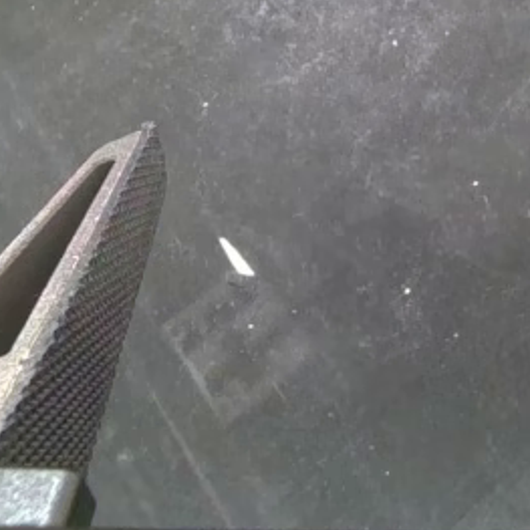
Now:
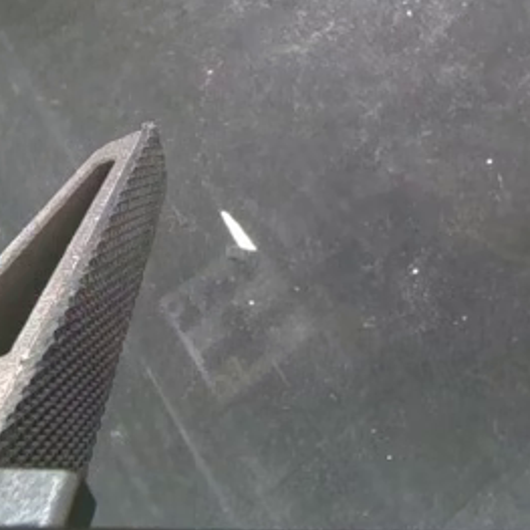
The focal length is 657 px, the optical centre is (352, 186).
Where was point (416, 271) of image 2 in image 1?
[408, 291]
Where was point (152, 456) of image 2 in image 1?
[158, 478]
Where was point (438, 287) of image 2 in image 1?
[429, 306]
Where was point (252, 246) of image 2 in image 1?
[250, 271]
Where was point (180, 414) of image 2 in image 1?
[184, 436]
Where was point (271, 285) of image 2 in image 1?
[269, 308]
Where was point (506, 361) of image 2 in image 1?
[497, 376]
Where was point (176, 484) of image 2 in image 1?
[182, 505]
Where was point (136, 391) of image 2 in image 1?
[141, 416]
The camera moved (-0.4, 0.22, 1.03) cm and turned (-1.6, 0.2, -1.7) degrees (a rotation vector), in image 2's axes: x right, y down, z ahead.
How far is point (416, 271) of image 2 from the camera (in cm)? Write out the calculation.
Match in image 1: (408, 291)
Lens distortion: small
Corrected for the turn = (408, 291) rotated by (1.6, -0.2, 1.7) degrees = (403, 274)
Parallax in x = 403 - 416 = -13 px
Pixels from centre = 403 - 352 = 51 px
Depth = (focal length · move right - pixels from centre · move ahead) / parallax = (657 · (-0.4) - 51 · 1.03) / (-13) = (-262.8 - 52.53) / (-13) = -315.33 / (-13) = 24.3 cm
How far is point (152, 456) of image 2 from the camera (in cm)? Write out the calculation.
Match in image 1: (158, 478)
Lens distortion: small
Corrected for the turn = (158, 478) rotated by (1.6, -0.2, 1.7) degrees = (150, 451)
Parallax in y = 451 - 456 = -5 px, too small to triangulate
Depth ≈ 25.5 cm
